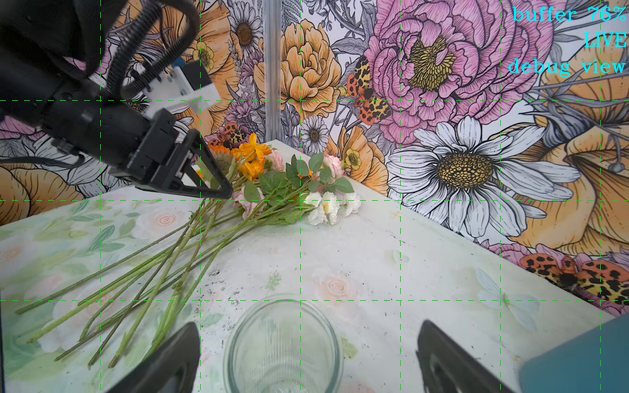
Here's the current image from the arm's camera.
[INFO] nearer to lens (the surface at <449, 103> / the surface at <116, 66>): the surface at <116, 66>
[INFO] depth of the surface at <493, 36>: 39.1cm
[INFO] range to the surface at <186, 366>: 8.2cm
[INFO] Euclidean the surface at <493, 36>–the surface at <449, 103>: 11.3cm
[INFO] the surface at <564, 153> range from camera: 38.2cm
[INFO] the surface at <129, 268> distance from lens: 38.2cm
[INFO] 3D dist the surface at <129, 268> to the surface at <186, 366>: 40.4cm
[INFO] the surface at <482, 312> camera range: 37.8cm
